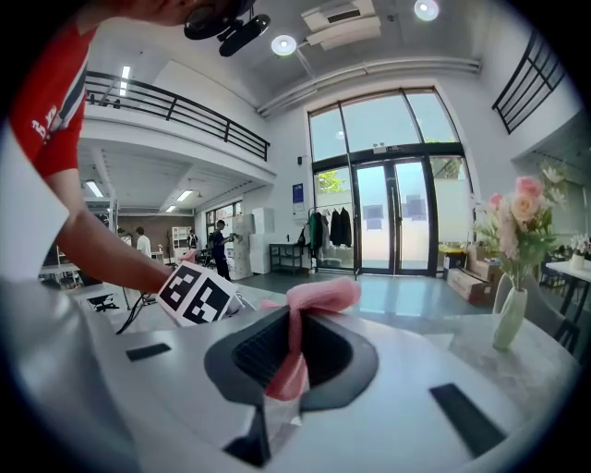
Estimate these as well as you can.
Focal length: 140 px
Tell me the distance between the camera and pixel (405, 163).
=> It's 2.14 metres away.
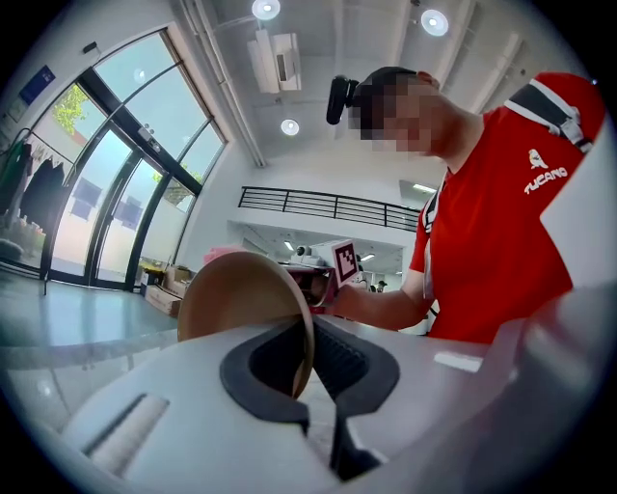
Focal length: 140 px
Tell me the distance between the camera and pixel (362, 203).
=> It's 3.99 metres away.
